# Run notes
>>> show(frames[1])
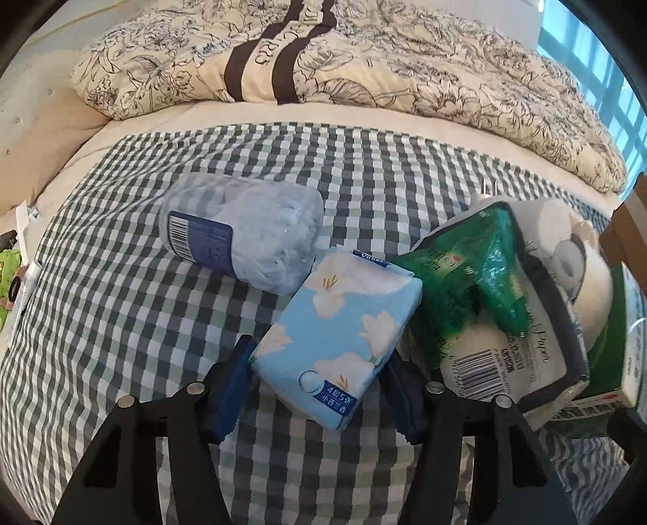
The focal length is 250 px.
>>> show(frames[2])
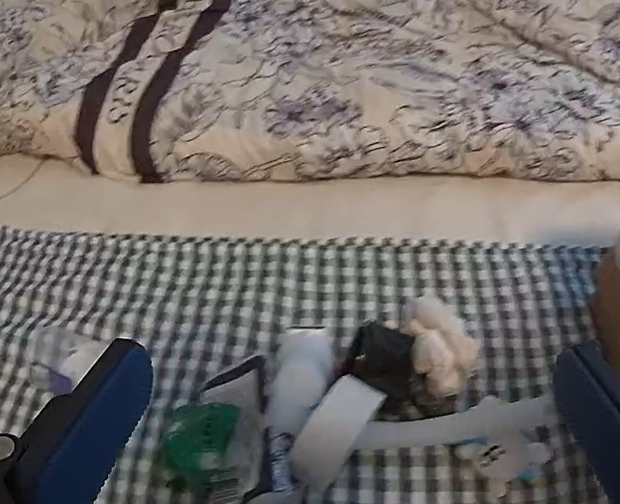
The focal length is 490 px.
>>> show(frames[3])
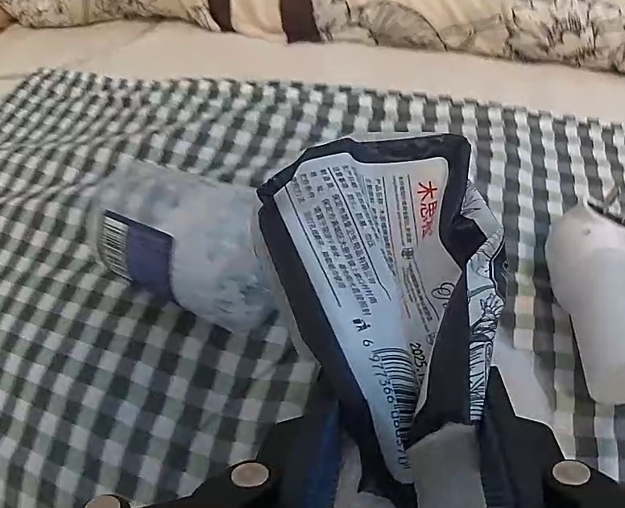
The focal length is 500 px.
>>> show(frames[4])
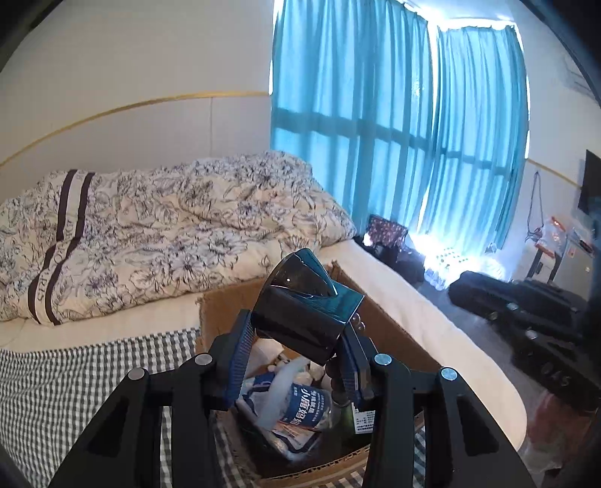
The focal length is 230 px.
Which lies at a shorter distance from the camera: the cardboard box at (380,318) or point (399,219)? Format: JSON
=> {"estimate": "cardboard box at (380,318)"}
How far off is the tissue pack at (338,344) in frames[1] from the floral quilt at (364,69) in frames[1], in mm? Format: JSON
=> {"estimate_mm": 375}
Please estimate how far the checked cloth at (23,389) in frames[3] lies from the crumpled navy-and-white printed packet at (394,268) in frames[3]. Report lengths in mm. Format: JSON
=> {"estimate_mm": 192}
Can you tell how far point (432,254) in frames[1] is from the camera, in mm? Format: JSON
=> {"estimate_mm": 113}
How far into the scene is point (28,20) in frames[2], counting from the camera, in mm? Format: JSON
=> {"estimate_mm": 672}
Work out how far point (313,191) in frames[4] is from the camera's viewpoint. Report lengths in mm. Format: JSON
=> {"estimate_mm": 744}
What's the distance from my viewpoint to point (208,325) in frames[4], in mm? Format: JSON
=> {"estimate_mm": 285}
